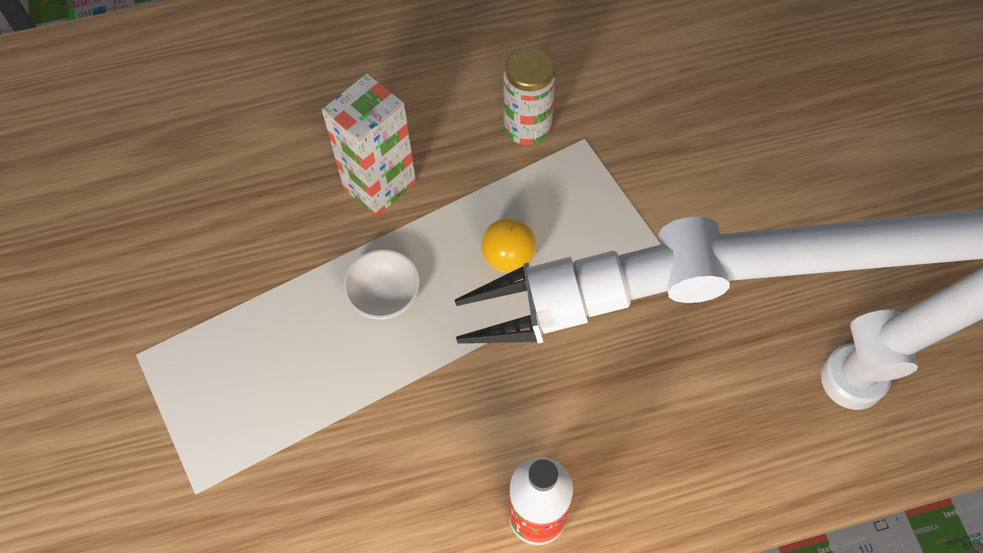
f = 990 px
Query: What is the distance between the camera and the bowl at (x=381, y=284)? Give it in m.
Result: 1.31
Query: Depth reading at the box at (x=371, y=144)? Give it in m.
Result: 1.22
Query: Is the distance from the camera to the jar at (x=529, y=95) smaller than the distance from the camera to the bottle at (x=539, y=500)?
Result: No
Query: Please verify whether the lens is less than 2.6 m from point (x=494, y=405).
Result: Yes
